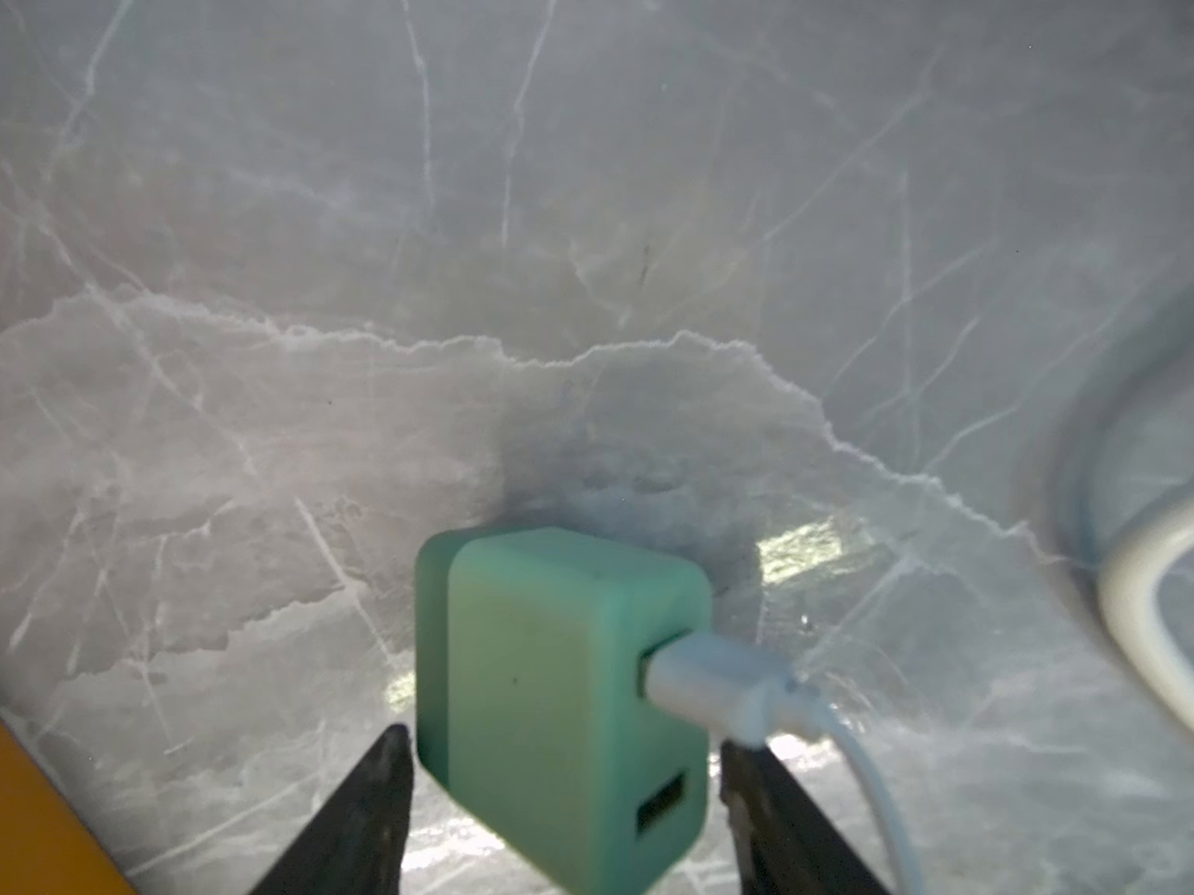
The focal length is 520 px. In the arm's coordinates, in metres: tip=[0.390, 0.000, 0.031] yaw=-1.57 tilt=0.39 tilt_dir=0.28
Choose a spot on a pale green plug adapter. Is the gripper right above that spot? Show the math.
Pale green plug adapter: pixel (546, 612)
Where the gripper would land: (571, 753)
Offset right in the picture: about -0.002 m
Offset up in the picture: about 0.031 m
Picture right, in the arm's axes = (cos(yaw), sin(yaw)) = (cos(-1.57), sin(-1.57)) = (0.001, -1.000)
Picture up, in the arm's axes = (-sin(yaw), cos(yaw)) = (1.000, 0.001)
Move = offset right * picture right + offset up * picture up = -0.002 * (0.001, -1.000) + 0.031 * (1.000, 0.001) = (0.031, 0.002) m
Goal = tip + move = (0.390, 0.000) + (0.031, 0.002) = (0.421, 0.002) m
Distance to move = sqrt(0.031^2 + 0.002^2) = 0.031 m
Lined up (within 0.02 m)? 0.031 >= 0.02, so no
